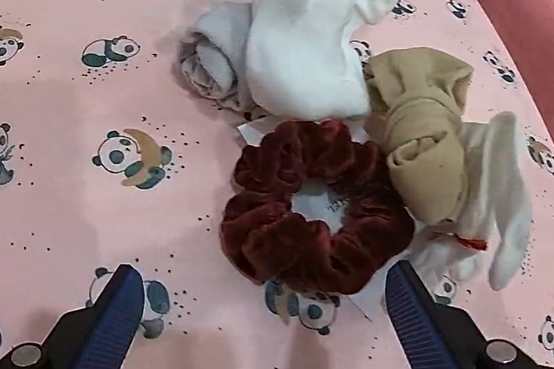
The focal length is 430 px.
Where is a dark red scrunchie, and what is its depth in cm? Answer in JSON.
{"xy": [269, 240], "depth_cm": 16.4}
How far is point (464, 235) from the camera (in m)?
0.163
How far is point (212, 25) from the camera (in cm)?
18.8
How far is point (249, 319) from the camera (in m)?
0.170
